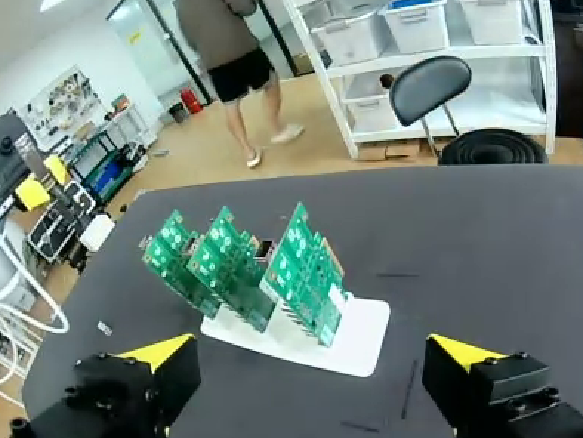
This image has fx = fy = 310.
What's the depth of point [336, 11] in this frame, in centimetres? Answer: about 154.6 cm
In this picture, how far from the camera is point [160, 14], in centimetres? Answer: about 329.7 cm
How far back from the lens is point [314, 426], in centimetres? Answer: about 23.4 cm
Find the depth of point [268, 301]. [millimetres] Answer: about 306 mm
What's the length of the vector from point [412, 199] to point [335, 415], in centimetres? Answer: about 27.1 cm
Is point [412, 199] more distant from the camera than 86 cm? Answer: no
